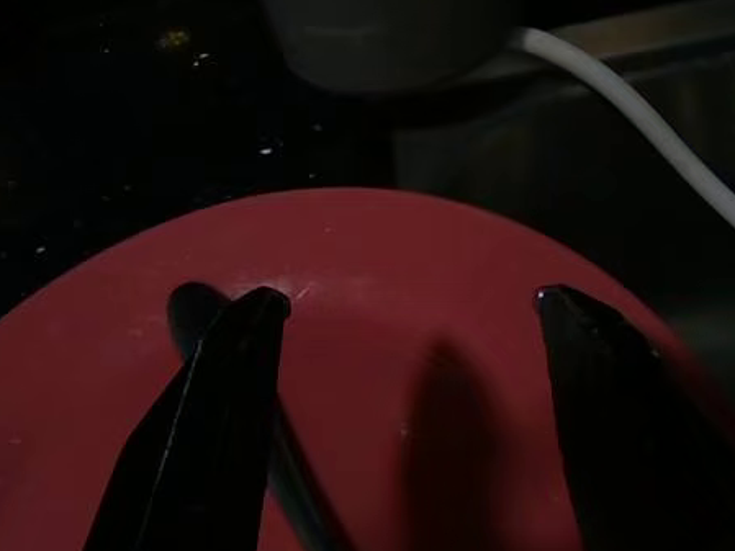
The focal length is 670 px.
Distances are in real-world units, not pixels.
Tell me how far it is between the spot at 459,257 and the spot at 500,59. ~126 mm
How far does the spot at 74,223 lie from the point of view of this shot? ~262 mm
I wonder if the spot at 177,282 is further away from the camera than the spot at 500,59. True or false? false
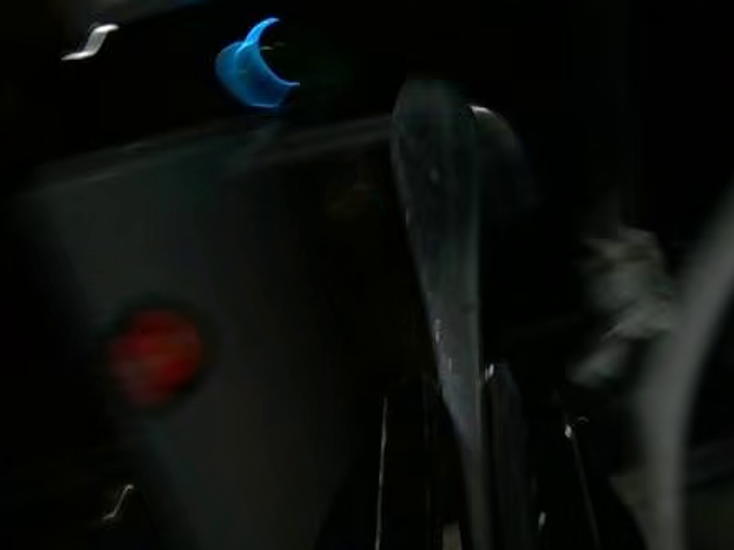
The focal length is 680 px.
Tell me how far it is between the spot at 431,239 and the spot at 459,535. ~45 mm
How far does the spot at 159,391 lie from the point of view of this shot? ~282 mm
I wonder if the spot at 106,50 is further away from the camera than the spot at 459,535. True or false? true
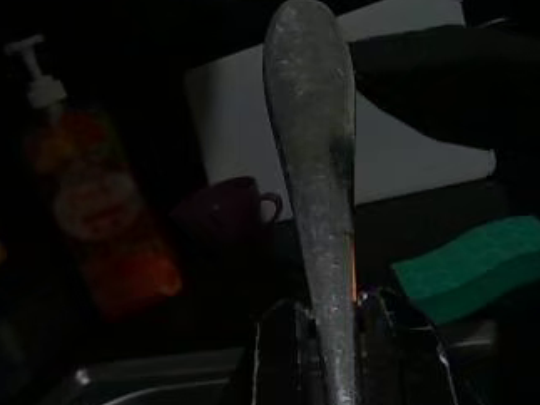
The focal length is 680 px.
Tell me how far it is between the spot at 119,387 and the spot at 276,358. ~513 mm
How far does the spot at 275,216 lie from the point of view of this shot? ~722 mm
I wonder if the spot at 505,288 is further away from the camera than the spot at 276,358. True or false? true
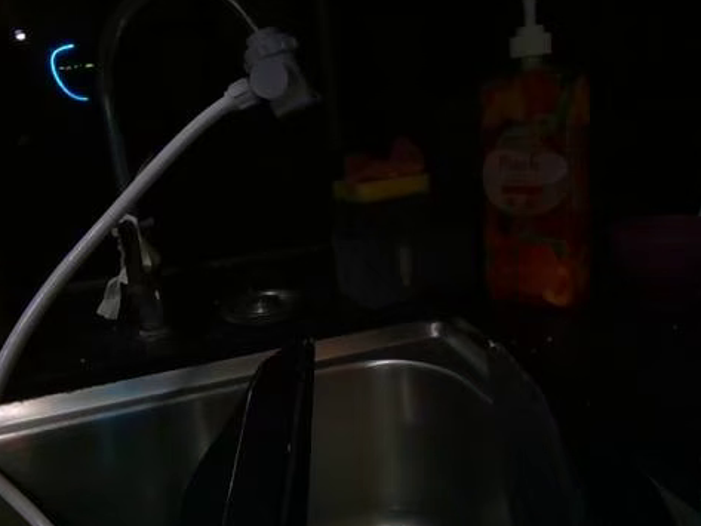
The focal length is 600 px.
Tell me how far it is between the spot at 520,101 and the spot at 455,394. ~237 mm
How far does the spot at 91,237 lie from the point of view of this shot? ~396 mm
